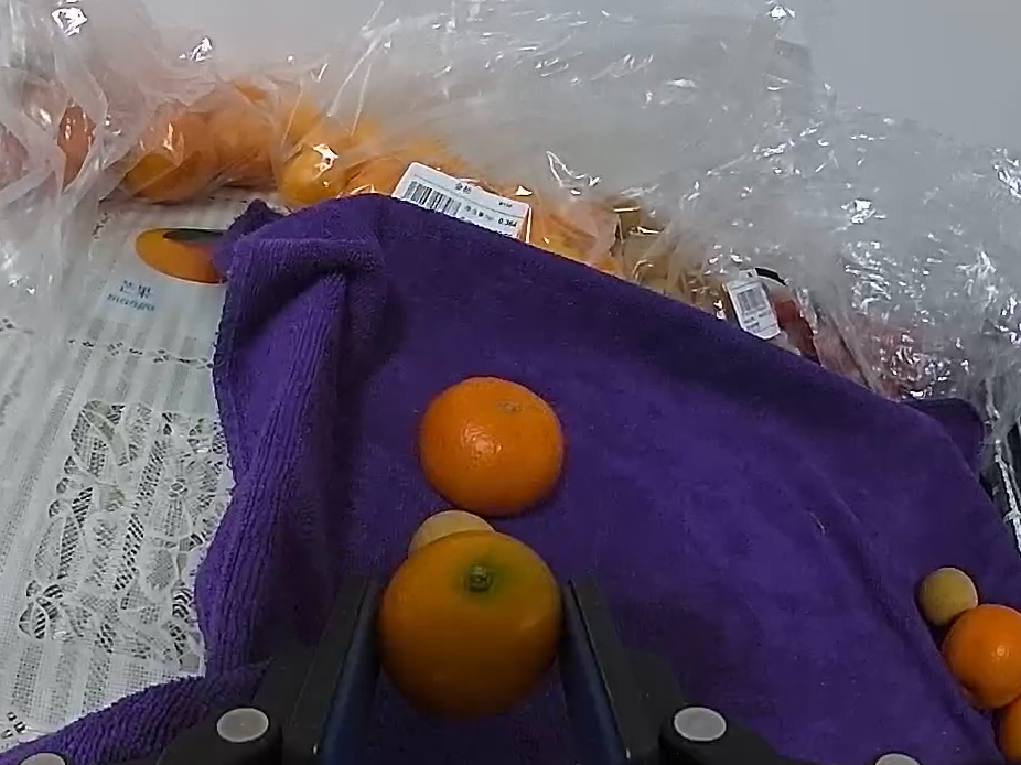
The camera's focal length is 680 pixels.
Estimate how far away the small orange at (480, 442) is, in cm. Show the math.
Real span ≈ 4.1 cm
Endpoints: (420, 423), (560, 469)
Apparent span = √((560 - 420)² + (469 - 423)²) = 147 px
Distance = focal length × real span / apparent span = 680 × 4.1 / 147 = 19.0 cm
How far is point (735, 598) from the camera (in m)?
0.204
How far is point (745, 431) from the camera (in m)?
0.281
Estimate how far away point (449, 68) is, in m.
0.294
